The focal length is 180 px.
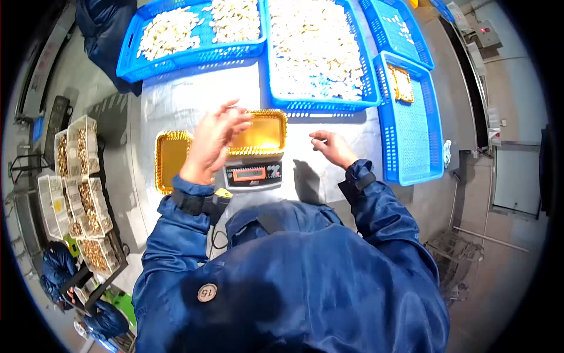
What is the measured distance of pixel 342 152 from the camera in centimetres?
42.1

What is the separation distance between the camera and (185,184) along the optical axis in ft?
0.895

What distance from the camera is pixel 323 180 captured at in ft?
2.151

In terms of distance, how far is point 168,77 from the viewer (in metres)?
0.535

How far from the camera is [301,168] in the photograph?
24.89 inches

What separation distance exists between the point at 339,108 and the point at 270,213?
47.9cm

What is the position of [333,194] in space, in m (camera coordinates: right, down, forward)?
(0.211, 0.090, 0.656)

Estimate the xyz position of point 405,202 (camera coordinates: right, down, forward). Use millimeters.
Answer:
(1435, 358, 1633)

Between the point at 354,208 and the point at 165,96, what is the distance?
0.711 meters

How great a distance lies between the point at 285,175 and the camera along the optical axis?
643 mm

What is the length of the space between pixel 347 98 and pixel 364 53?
0.731 feet

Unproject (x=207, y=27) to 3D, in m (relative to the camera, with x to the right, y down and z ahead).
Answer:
(-0.287, -0.586, 0.526)

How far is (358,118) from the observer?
66.4 cm

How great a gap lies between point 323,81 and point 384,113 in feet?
0.998

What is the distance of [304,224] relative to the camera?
0.372 metres

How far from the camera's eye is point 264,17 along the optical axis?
477 millimetres

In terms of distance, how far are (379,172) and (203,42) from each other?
2.907 feet

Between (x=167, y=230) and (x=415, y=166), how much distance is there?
3.297 ft
